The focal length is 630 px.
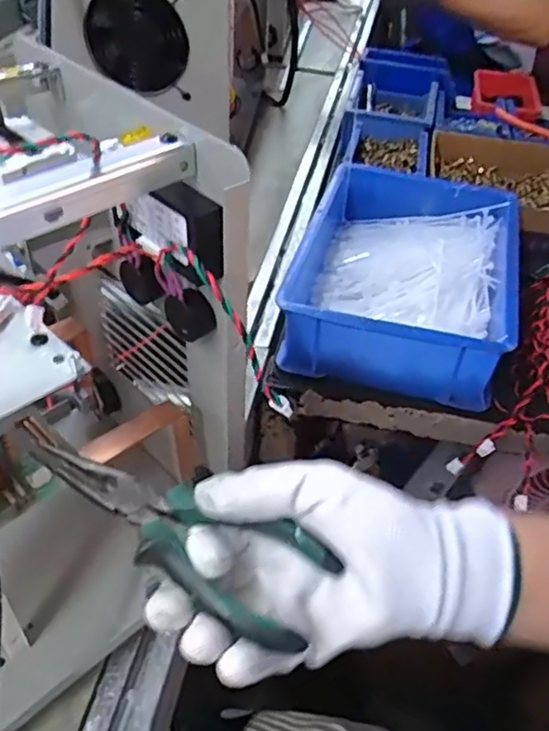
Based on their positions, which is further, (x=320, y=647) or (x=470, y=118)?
(x=470, y=118)

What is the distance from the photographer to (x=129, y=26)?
0.719 m

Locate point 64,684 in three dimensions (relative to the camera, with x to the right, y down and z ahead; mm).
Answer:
(-135, 206, 405)

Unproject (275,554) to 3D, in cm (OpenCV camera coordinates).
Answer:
(0.1, 9.3, 30.9)

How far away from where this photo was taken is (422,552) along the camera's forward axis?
0.298 meters

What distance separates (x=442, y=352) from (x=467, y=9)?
907 mm

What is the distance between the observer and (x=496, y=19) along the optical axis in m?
1.188

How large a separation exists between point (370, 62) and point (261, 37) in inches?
8.43

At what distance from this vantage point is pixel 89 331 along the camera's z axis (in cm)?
49.9

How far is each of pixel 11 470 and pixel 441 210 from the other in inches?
22.76

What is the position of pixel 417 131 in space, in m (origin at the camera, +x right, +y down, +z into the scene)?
(0.197, -0.322, 0.877)

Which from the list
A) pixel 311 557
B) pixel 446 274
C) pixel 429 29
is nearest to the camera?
pixel 311 557

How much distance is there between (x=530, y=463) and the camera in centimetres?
57.8

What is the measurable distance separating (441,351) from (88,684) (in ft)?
1.192

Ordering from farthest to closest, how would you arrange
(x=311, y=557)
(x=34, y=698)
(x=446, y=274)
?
(x=446, y=274), (x=34, y=698), (x=311, y=557)

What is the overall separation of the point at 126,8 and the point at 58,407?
1.498ft

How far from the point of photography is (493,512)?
311mm

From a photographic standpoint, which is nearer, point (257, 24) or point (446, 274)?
point (446, 274)

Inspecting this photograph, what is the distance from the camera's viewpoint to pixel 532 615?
306 mm

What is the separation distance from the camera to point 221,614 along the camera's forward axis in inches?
10.92

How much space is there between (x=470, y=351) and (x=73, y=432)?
13.81 inches

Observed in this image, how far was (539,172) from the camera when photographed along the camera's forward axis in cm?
87.4

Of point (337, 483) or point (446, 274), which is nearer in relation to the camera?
point (337, 483)
